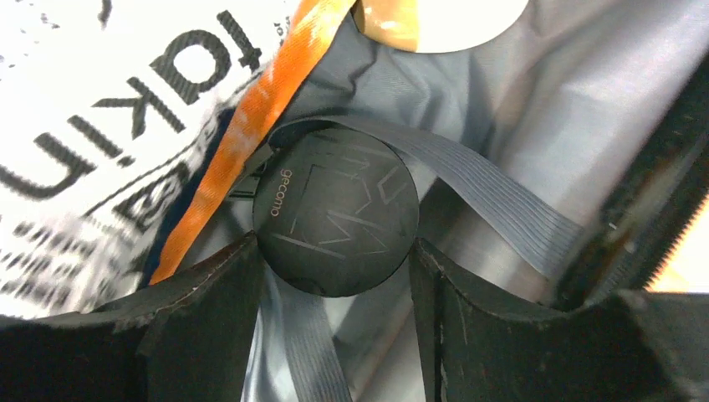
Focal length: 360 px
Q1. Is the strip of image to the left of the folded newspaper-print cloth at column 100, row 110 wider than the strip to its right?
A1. no

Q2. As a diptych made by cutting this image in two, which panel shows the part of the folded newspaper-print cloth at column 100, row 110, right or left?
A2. left

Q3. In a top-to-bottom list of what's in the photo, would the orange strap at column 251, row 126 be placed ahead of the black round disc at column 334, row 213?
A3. yes

